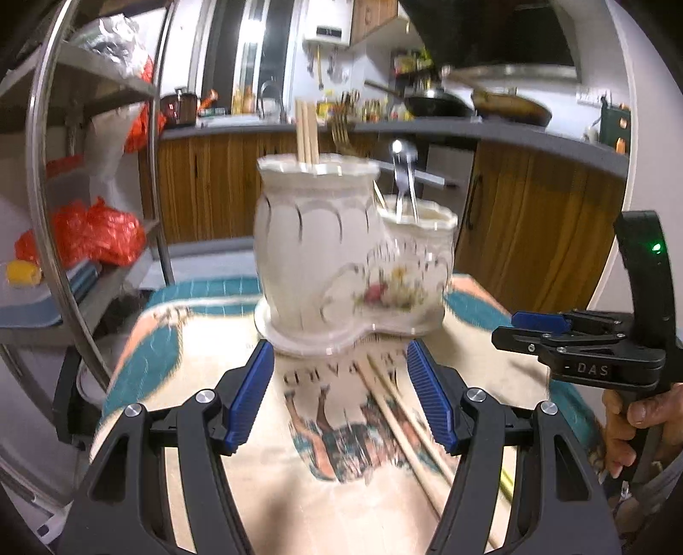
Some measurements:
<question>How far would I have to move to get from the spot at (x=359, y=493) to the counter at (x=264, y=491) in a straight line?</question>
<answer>around 5.5 centimetres</answer>
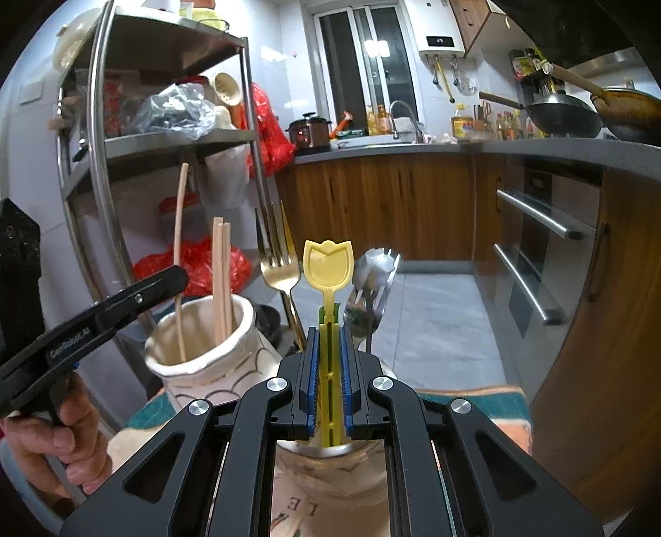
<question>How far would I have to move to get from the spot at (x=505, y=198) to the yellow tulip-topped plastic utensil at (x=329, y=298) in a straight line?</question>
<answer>around 83.5 centimetres</answer>
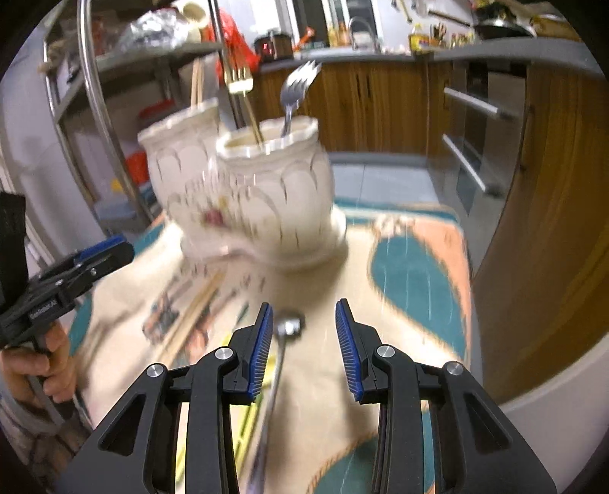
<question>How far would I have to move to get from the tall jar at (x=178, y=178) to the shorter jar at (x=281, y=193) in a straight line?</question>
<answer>around 8.9 centimetres</answer>
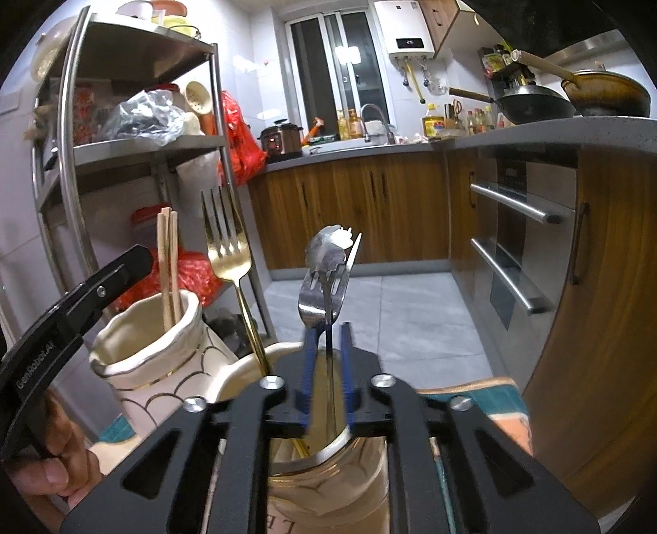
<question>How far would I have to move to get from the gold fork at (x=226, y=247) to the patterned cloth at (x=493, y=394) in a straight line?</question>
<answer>around 26.9 centimetres</answer>
